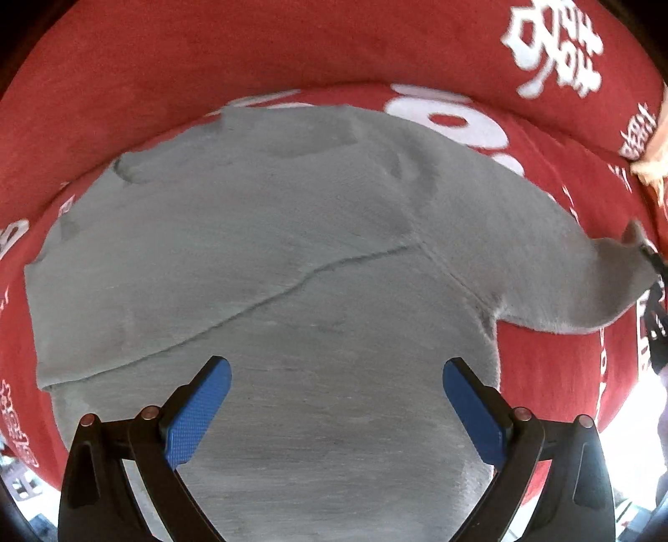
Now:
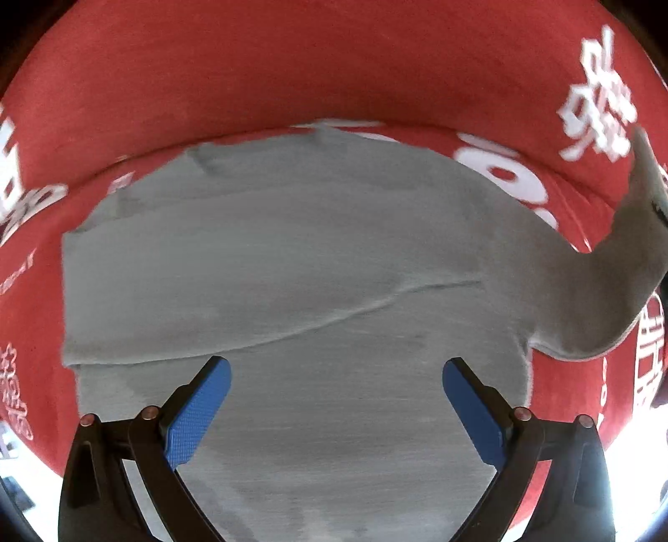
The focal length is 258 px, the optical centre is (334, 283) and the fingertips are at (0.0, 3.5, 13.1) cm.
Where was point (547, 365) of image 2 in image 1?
[523, 341]
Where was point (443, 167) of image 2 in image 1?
[363, 121]
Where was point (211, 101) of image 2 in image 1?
[120, 112]
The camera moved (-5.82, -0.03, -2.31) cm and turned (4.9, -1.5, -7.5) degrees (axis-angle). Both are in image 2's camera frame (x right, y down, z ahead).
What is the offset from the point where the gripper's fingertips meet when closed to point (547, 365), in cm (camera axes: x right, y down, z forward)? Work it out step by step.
Same point in image 1: (523, 341)
Lens distortion: too large to triangulate
Estimated depth ~ 17.0 cm
Right of the camera ~ 19.9 cm
Down from the camera ~ 7.7 cm
From the fingertips = (right, down, depth) - fingertips = (19.9, 7.7, 17.0) - (0.0, 3.5, 13.1) = (19.9, 4.2, 3.9) cm
Between the fingers? no
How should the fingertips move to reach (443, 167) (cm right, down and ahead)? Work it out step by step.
Same point in image 1: (363, 121)
Lens distortion: too large to triangulate
Estimated depth ~ 21.8 cm
Right of the camera ~ 10.6 cm
Down from the camera ~ -11.4 cm
From the fingertips = (right, down, depth) - fingertips = (10.6, -11.4, 21.8) - (0.0, 3.5, 13.1) = (10.6, -14.9, 8.7) cm
Between the fingers? no
